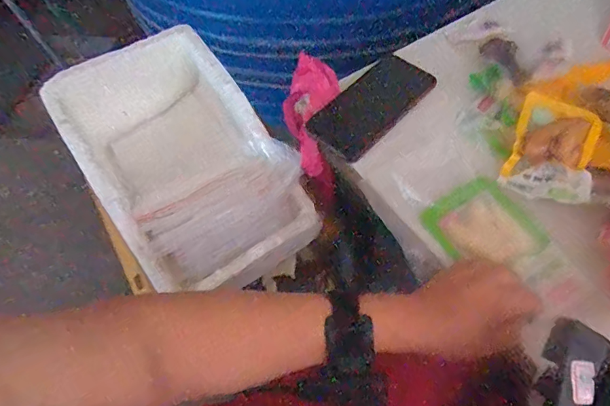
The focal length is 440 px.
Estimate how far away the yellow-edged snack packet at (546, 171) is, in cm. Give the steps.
Endpoints: (572, 104), (541, 199)
Physical size ≈ 10.2 cm
Size in the image = sqrt((572 - 541)^2 + (199 - 104)^2) = 100 px
Depth = focal length * physical size / size in the image = 440 * 10.2 / 100 = 44.9 cm
